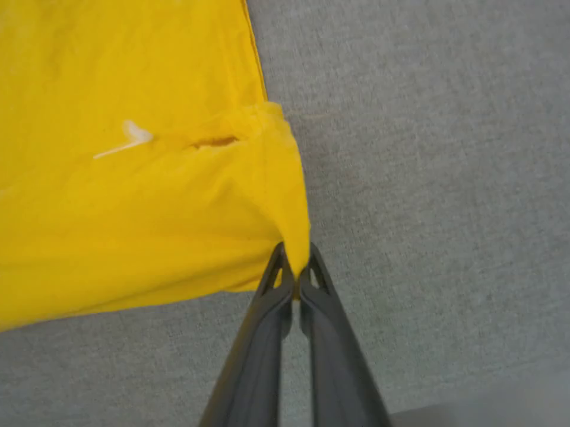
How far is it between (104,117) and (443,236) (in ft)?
0.582

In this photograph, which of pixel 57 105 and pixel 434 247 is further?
pixel 57 105

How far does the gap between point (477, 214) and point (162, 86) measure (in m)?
0.166

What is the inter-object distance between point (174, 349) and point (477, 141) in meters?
0.177

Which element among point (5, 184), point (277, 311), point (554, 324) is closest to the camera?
point (277, 311)

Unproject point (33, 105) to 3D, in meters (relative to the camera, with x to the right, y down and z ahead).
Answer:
(-0.134, -0.058, 0.156)

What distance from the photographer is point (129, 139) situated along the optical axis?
0.484 ft

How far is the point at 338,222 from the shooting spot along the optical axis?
5.46 inches

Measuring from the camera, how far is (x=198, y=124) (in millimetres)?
145

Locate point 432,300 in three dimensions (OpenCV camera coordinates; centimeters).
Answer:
(6.8, 4.1, 13.3)

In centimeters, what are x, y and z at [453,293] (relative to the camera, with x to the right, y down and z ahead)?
(7.8, 3.7, 13.2)

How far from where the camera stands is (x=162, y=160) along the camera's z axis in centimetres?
14.2

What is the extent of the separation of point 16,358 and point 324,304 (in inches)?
6.74

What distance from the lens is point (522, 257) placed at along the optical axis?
0.131 m

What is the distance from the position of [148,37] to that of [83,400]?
187mm

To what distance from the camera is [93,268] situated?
0.464 ft

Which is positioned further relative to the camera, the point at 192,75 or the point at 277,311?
the point at 192,75

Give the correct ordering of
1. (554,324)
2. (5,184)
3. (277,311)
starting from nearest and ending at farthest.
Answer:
(277,311), (554,324), (5,184)

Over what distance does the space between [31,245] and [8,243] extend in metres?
0.013

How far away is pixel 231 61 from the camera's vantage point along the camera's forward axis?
0.149 metres

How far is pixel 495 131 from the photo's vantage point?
138 millimetres

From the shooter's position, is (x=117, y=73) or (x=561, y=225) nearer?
(x=561, y=225)

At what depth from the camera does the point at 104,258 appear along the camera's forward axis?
142 millimetres
